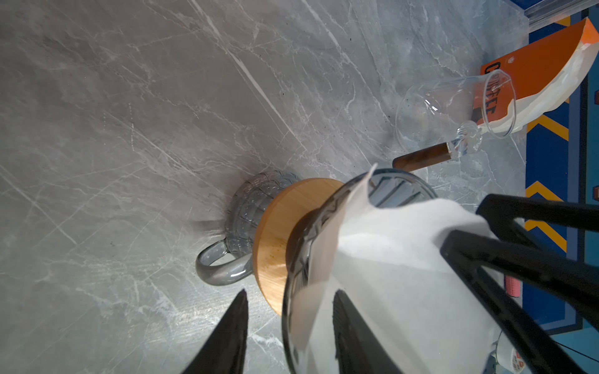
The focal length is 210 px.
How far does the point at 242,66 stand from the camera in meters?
0.23

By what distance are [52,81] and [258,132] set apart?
0.572 feet

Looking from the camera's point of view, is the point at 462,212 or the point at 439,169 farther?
the point at 439,169

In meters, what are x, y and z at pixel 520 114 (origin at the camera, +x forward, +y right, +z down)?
(0.353, 0.386, -0.108)

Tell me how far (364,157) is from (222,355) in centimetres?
28.8

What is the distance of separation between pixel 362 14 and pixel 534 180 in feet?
2.06

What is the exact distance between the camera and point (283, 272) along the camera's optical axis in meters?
0.14

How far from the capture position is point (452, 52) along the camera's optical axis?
0.39 metres

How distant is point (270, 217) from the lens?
0.459ft

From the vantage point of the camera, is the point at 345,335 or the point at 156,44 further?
the point at 156,44

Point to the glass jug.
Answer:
[453,109]

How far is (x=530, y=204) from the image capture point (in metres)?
0.10

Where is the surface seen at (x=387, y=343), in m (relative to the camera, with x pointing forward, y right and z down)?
(0.113, 0.052, 0.081)

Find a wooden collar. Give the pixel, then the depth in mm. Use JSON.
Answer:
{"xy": [285, 227], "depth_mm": 143}

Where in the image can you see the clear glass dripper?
(399,190)

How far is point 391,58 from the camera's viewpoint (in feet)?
1.06

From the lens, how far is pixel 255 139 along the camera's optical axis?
24.1 cm

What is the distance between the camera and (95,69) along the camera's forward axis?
18.3cm

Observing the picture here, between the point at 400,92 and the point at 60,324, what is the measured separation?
18.50 inches

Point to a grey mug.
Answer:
(249, 207)

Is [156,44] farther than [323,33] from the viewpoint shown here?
No

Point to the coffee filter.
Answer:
(405,252)
